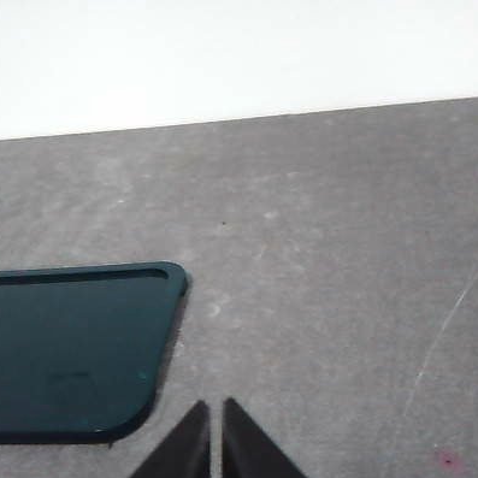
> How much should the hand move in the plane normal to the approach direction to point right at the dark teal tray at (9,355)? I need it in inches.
Left 5.1 in and down 3.6 in.
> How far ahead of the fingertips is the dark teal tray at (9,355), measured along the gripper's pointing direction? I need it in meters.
About 0.199 m.
